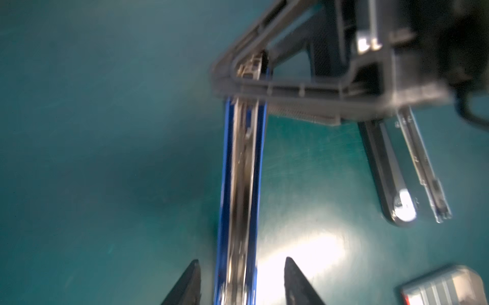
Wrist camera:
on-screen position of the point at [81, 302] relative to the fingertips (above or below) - below
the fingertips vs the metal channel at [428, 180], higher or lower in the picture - lower
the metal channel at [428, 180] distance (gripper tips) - 196 millimetres
